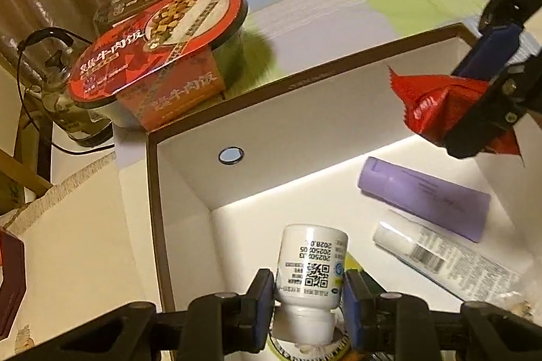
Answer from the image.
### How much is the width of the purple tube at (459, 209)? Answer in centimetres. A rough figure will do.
Around 4 centimetres, I'd say.

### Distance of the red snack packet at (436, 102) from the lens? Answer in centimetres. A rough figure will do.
Maybe 17 centimetres.

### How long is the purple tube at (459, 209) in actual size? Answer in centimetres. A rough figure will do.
Somewhere around 11 centimetres.

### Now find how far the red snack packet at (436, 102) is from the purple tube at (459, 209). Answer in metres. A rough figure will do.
roughly 0.15 metres

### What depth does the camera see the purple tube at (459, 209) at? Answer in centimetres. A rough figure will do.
I'd say 30 centimetres.

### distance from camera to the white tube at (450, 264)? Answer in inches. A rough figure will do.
Estimated at 11 inches.

